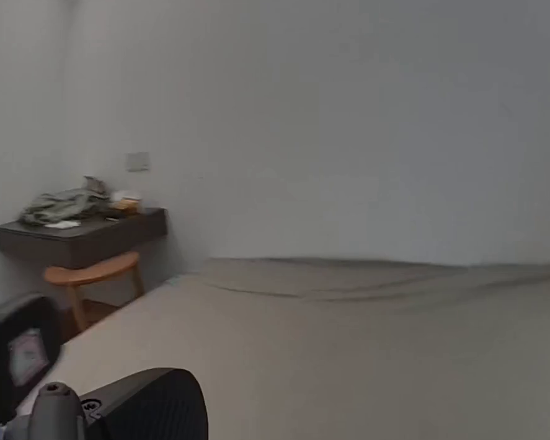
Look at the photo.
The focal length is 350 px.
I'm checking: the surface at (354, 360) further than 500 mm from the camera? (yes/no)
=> Yes.
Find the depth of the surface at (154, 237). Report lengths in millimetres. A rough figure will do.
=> Roughly 1801 mm.
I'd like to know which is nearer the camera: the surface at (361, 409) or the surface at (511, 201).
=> The surface at (361, 409).
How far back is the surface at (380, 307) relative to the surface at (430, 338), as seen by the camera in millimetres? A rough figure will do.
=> Roughly 221 mm.
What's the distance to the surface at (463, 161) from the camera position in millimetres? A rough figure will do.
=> Roughly 1206 mm.
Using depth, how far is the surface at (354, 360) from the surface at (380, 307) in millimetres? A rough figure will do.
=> Roughly 289 mm.
